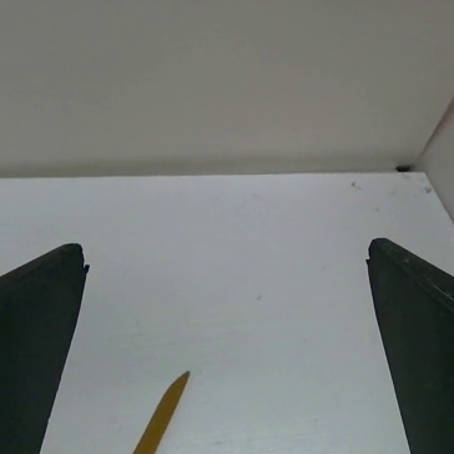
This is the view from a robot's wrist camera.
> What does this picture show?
A gripper's two dark fingers reach over a white surface beside a pale wall, with a pointed yellowish-brown object poking in from the bottom edge.
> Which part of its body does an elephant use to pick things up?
An elephant picks things up with its trunk.
> How far is the knife near x=154, y=434 displaced sideways from the gripper fingers? Report lengths in cm. Digits only. Count right as positive.
-6.5
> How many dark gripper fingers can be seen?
Two.
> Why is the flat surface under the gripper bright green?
It isn't green; it's white.
